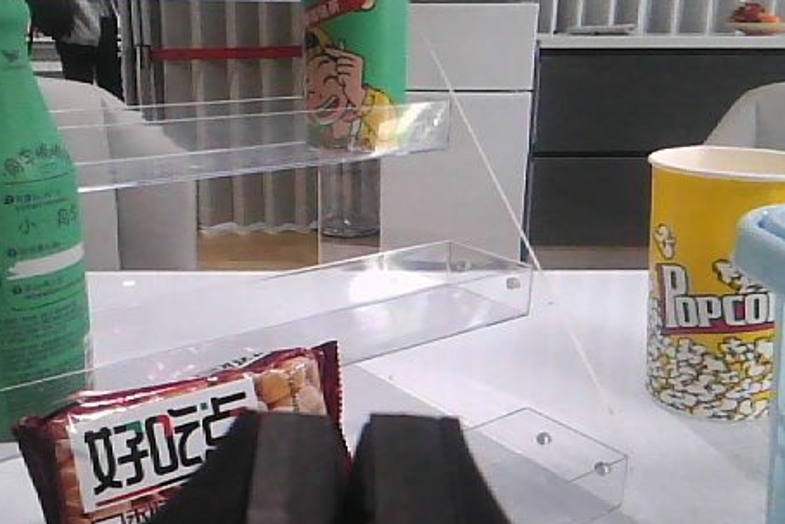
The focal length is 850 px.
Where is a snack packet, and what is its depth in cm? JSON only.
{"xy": [111, 453], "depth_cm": 32.9}
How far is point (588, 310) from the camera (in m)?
0.834
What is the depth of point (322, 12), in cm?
50.2
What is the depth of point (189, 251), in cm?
168.7
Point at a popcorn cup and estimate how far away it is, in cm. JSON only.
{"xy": [711, 319], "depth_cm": 57.8}
